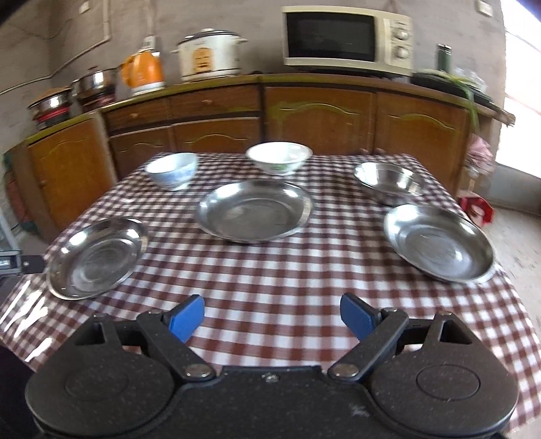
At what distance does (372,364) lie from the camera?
0.058 m

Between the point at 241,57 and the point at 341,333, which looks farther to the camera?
the point at 241,57

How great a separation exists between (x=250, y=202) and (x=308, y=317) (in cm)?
28.7

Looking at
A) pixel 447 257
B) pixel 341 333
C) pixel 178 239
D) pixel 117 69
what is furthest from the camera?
pixel 117 69

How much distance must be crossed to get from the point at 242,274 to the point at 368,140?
2.258 ft

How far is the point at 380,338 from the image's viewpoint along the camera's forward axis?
6.8 centimetres

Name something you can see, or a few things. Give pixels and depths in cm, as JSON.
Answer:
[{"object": "checked counter", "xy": [271, 270], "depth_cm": 34.6}]

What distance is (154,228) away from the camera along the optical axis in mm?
449

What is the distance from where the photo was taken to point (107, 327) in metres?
0.069

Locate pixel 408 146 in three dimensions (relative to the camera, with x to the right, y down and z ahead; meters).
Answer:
(0.482, -0.318, 0.752)

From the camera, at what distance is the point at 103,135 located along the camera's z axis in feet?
3.091

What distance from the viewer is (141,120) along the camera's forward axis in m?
0.894

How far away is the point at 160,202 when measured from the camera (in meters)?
0.526

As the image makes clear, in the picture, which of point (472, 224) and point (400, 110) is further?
point (400, 110)

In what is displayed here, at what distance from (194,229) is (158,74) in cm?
96.9

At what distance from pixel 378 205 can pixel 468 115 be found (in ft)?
2.032

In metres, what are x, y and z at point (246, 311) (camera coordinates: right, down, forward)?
(-0.030, 0.089, 0.293)

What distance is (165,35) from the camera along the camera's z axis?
40.15 inches
